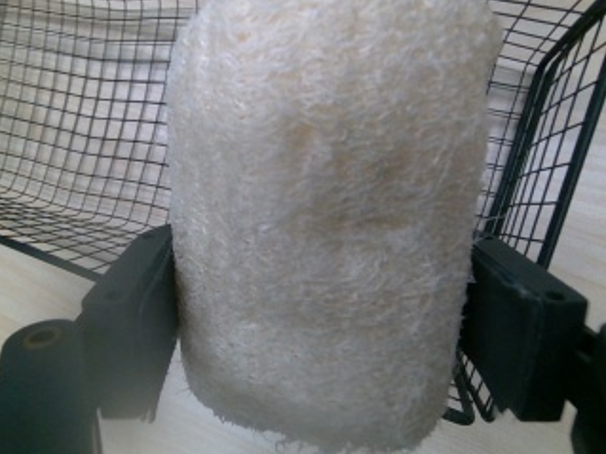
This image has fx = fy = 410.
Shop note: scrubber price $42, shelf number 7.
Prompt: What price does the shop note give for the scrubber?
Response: $42

Prompt: how far away is the point @ (16, 141) from the camera in this shot
(Unit: inches) Number only.
Response: 11.1

Prompt: I'd like to know the distance between the loofah @ (329, 215) and the surface at (506, 181). (Unit: inches) Number only.
Response: 6.6

Prompt: distance between the surface at (348, 325) and the point @ (16, 141) in inches? Number only.
Response: 12.2

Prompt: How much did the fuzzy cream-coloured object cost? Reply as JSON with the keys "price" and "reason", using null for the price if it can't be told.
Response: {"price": null, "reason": "The photo doesn't show what it cost, so I can't tell."}

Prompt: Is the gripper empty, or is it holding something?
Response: Holding something

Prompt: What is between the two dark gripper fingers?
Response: A fuzzy cream-coloured object

Prompt: Let me check the distance from the surface at (401, 282) to the surface at (132, 120). (Unit: inches) Number only.
Response: 9.3

